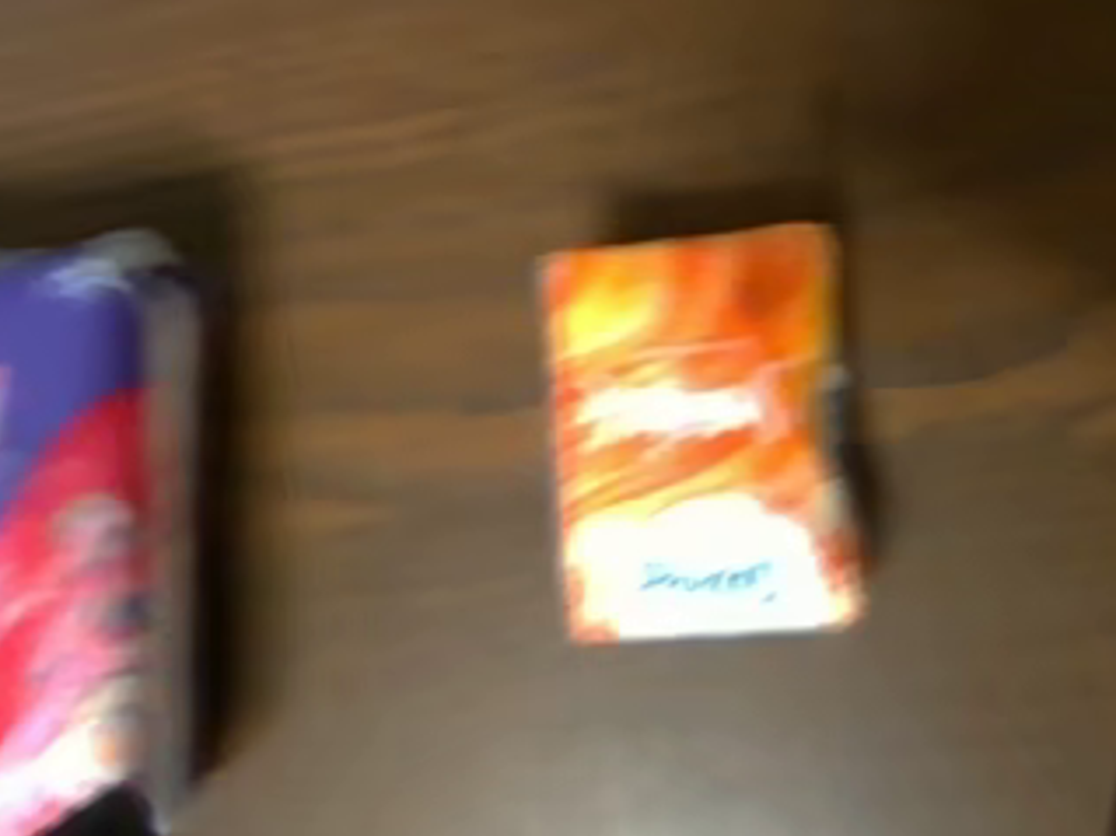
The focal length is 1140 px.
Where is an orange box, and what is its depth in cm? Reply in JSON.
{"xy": [708, 540], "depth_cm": 19.9}
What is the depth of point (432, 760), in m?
0.245
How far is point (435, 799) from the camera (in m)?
0.245
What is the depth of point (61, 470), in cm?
20.9
